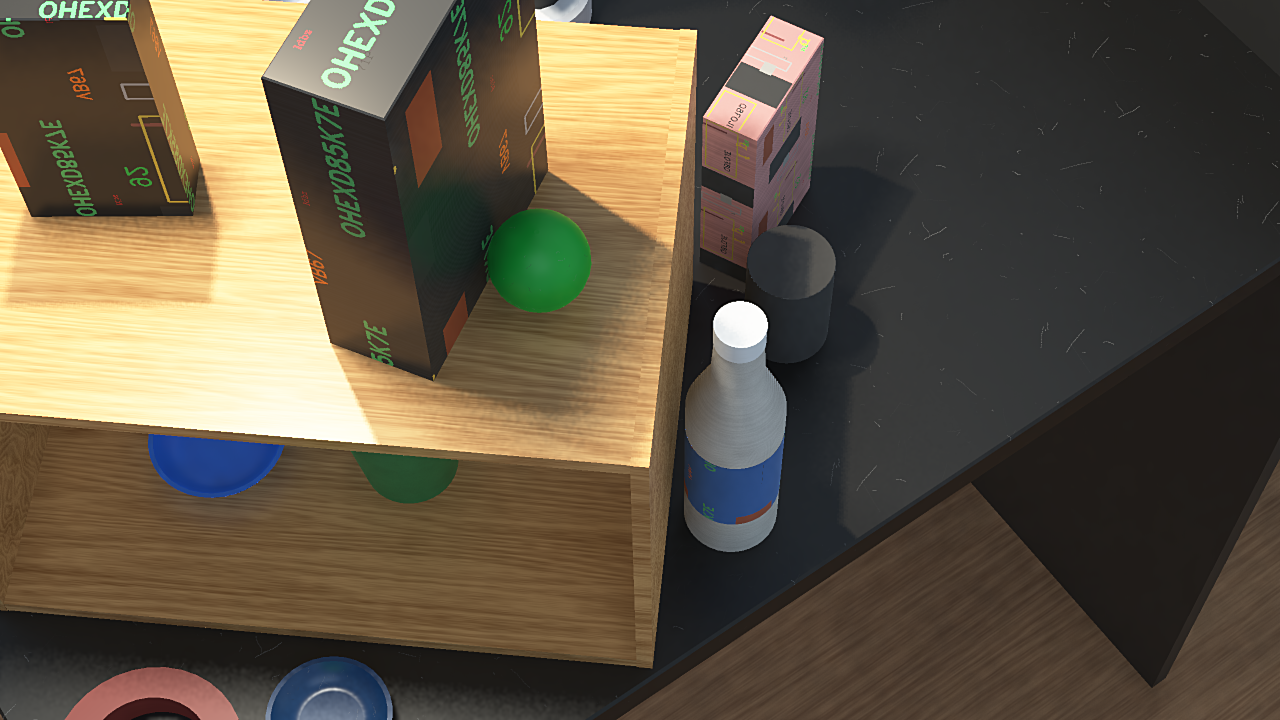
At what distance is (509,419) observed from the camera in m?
1.139

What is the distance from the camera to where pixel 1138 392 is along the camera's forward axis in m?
2.012

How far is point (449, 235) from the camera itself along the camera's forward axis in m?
1.091

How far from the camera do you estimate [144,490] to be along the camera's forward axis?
141.2 cm

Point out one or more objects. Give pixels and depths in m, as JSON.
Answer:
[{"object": "box", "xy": [407, 160], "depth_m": 0.996}, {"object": "ball", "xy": [539, 260], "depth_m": 1.128}]

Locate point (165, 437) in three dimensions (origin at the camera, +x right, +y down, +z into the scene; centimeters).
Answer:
(-30.7, 5.0, 141.8)

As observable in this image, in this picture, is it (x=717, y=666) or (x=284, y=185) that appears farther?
(x=717, y=666)

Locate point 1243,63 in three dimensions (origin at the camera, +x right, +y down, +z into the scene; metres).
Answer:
(0.437, -0.215, 1.587)

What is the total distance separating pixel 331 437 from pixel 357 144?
0.211 metres

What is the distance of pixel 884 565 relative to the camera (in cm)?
240.6

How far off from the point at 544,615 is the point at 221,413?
11.94 inches

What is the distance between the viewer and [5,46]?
1076 millimetres

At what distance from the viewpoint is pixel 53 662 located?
136.4cm

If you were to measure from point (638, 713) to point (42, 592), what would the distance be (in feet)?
3.420

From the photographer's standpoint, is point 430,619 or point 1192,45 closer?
point 430,619

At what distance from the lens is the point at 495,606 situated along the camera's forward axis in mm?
1369

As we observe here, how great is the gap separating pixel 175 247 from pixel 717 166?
37.0 cm

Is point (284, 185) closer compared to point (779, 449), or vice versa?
point (284, 185)
